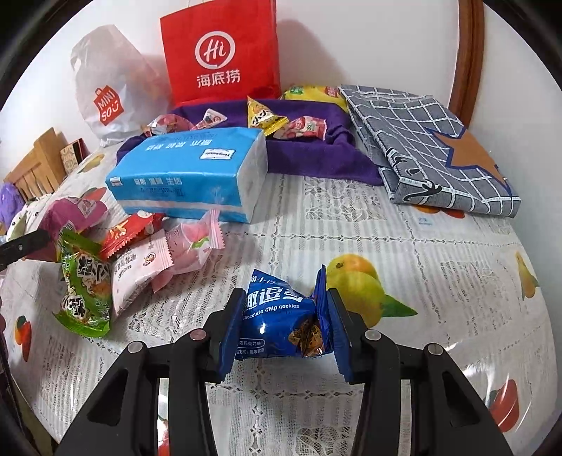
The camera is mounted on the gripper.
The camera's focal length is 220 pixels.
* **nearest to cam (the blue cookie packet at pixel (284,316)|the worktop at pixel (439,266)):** The blue cookie packet
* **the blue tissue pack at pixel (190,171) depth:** 146 millimetres
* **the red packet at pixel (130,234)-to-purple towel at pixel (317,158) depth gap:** 91 millimetres
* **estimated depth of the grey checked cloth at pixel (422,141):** 269 millimetres
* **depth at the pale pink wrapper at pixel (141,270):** 118 millimetres
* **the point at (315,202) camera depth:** 203 millimetres
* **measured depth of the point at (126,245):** 130 millimetres
